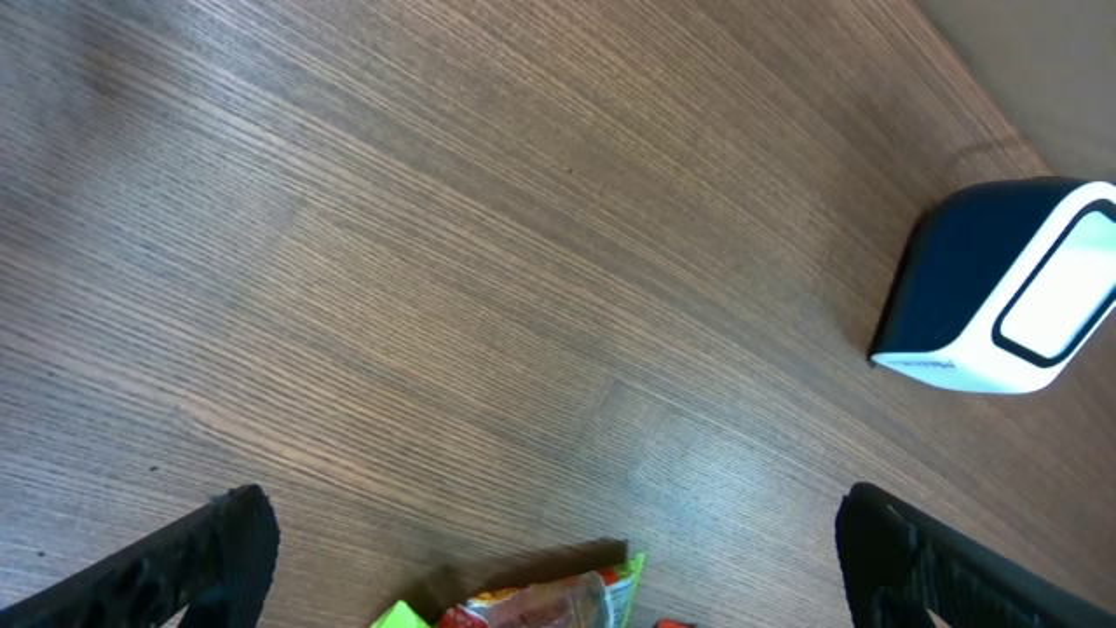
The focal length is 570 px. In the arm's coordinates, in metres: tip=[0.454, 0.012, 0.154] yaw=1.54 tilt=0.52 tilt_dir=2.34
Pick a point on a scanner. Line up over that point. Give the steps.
Scanner: at (1010, 286)
Going straight down, the gripper lands at: (417, 359)
Gap right in the picture ≈ 0.277 m
Gap up in the picture ≈ 0.033 m
Picture right, in the arm's axes = (cos(yaw), sin(yaw)) = (cos(1.54), sin(1.54)) = (0.031, 1.000)
Picture up, in the arm's axes = (-sin(yaw), cos(yaw)) = (-1.000, 0.031)
Move = gap right × picture right + gap up × picture up = 0.277 × (0.031, 1.000) + 0.033 × (-1.000, 0.031) = (-0.024, 0.278) m
Target = tip + move = (0.454, 0.012) + (-0.024, 0.278) = (0.430, 0.290) m
Distance to move = √((-0.024)² + 0.278²) = 0.279 m
Already lined up (within 0.02 m)? 0.279 ≥ 0.02, so no
